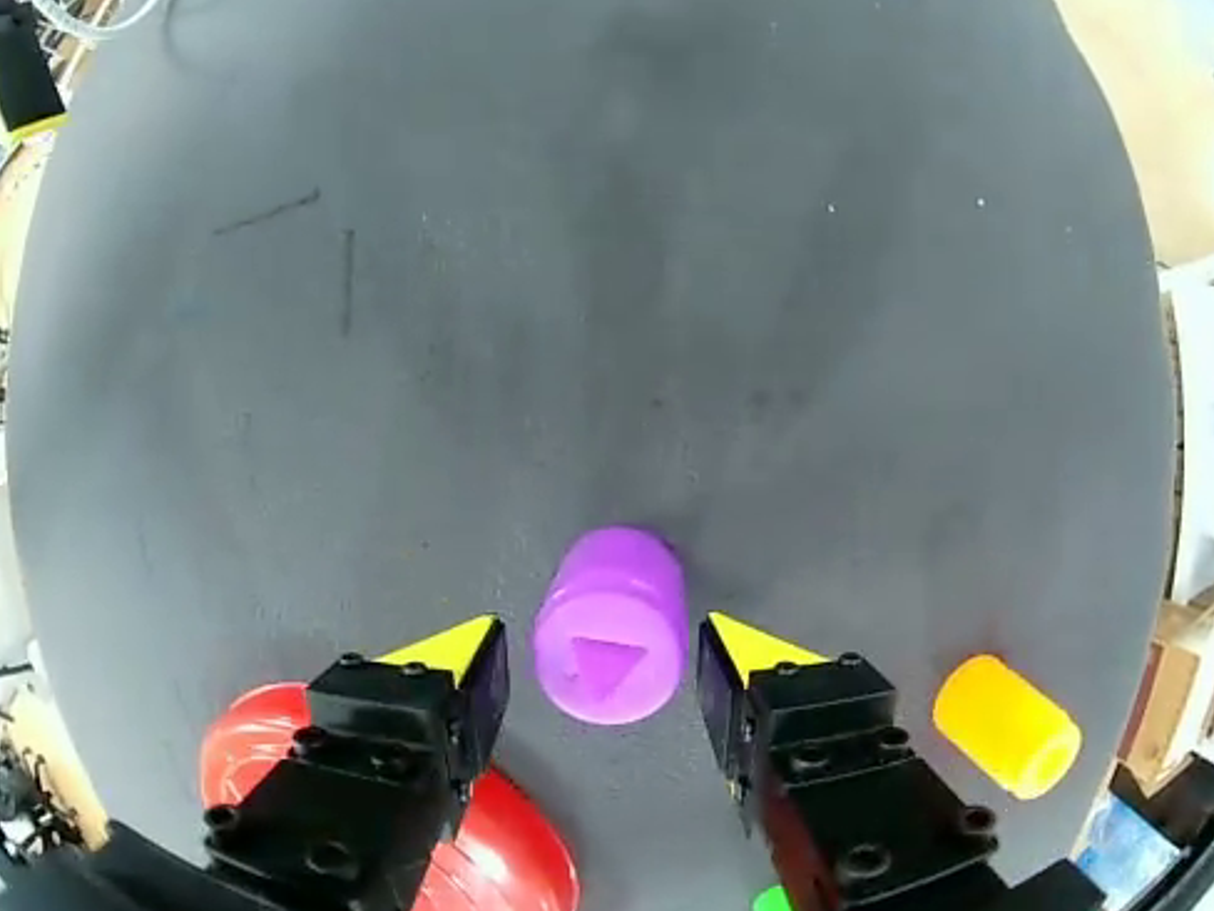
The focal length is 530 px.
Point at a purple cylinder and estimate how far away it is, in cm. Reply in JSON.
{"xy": [613, 613], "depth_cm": 9.2}
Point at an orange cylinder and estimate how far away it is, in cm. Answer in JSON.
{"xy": [1006, 725], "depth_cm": 10.5}
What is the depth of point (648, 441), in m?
0.139
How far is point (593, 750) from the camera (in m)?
0.143
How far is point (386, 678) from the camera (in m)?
0.079
